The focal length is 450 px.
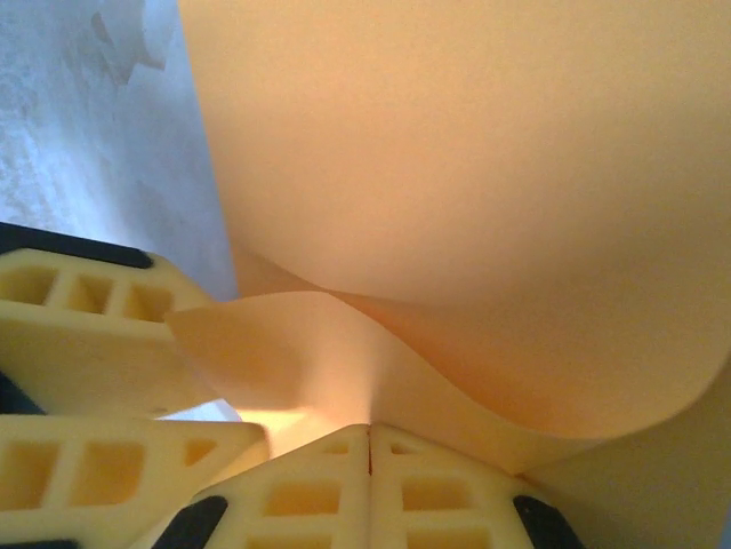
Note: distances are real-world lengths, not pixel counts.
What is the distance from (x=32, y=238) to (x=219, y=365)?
5.0 centimetres

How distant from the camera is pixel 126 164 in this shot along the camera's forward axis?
0.147 meters

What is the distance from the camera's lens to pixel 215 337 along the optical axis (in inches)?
3.88

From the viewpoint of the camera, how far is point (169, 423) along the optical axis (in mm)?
83

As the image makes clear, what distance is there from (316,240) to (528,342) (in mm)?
44

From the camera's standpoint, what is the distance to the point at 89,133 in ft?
0.538

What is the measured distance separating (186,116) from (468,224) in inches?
3.21

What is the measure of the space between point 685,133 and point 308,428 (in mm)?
93

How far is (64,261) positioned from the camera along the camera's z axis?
0.323ft

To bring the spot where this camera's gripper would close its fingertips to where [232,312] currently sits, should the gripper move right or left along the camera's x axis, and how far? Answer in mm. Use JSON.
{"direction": "left", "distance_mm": 31}

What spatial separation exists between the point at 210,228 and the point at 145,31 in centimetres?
5.1

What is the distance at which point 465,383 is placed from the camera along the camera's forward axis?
0.233 ft

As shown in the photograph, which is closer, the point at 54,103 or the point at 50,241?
the point at 50,241

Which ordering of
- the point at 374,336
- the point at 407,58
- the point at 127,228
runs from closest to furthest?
the point at 407,58 < the point at 374,336 < the point at 127,228

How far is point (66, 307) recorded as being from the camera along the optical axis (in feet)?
0.305

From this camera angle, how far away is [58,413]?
0.111 m

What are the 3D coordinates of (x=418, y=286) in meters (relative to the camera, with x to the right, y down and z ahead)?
(0.008, 0.001, 0.072)

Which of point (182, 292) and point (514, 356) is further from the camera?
point (182, 292)

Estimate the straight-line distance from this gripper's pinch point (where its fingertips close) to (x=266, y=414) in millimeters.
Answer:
34

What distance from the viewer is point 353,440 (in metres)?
0.082

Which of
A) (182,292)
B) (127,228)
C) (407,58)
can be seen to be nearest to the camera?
(407,58)

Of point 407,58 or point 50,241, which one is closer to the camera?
point 407,58

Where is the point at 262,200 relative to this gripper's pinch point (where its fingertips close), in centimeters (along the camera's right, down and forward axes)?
(-2.3, -5.2, 0.3)

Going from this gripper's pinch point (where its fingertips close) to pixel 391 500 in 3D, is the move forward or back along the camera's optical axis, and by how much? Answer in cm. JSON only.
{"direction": "back", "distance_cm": 3.0}

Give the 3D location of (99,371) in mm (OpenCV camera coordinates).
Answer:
(-60, 21, 101)

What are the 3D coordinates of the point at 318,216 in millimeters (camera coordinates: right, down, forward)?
(-9, -12, 85)
